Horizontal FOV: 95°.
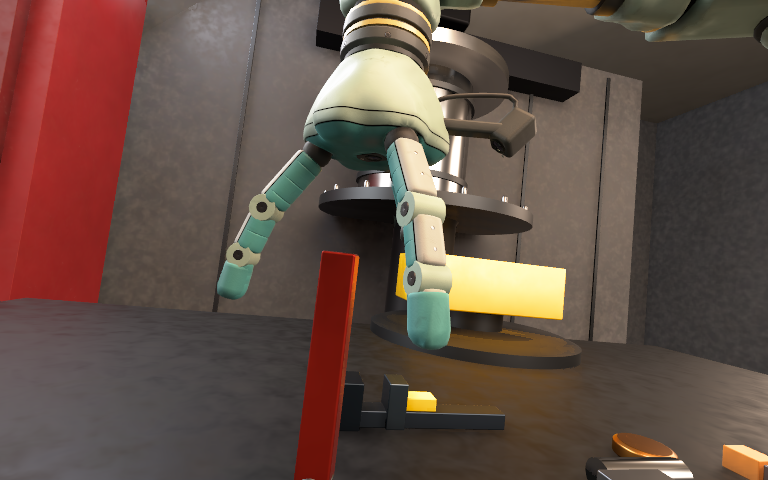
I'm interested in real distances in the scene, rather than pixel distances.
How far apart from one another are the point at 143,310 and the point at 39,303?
0.968ft

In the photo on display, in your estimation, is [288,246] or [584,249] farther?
[584,249]

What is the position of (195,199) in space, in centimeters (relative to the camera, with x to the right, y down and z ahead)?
(-103.9, -22.3, 195.4)

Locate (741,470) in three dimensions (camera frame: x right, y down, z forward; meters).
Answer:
(0.514, 0.331, 0.510)

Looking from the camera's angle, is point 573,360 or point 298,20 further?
point 298,20

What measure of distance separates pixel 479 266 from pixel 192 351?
85.8 cm

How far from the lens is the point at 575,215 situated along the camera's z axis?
244.6 centimetres

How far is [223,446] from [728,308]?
4621 mm

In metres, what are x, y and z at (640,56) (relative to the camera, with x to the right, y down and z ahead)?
(2.301, -1.646, 3.180)

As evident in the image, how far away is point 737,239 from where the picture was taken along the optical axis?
11.184ft

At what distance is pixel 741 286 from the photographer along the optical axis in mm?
3331

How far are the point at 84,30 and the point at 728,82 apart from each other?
4.988 m

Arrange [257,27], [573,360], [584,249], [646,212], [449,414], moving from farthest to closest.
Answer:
[646,212] → [584,249] → [257,27] → [573,360] → [449,414]

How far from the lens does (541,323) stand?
2355 mm

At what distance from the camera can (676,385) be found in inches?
39.03

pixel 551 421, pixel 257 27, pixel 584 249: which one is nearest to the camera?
pixel 551 421

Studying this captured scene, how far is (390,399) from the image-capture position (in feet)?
1.746

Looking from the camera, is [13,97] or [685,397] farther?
[13,97]

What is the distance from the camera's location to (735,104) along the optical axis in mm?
3568

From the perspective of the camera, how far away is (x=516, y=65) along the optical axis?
2222mm

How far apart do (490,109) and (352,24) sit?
2.027m

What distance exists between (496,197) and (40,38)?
2289mm

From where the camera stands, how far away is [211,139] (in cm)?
198.5
